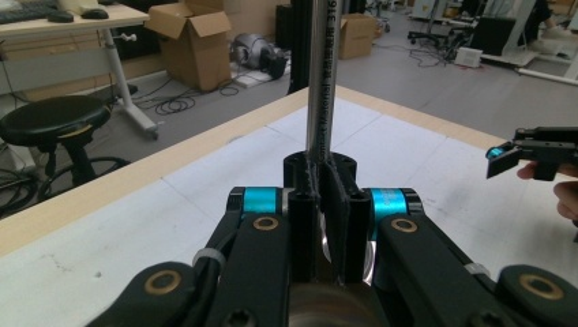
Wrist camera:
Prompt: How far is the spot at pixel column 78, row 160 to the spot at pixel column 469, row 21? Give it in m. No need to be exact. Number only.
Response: 4.1

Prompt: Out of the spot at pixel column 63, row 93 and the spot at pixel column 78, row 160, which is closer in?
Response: spot at pixel column 78, row 160

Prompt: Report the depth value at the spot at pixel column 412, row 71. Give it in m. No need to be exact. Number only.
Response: 2.7

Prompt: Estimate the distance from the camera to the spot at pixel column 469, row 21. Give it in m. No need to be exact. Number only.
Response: 3.5

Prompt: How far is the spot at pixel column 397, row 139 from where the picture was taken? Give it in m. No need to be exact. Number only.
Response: 0.5

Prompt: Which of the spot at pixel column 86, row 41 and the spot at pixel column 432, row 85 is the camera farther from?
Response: spot at pixel column 432, row 85

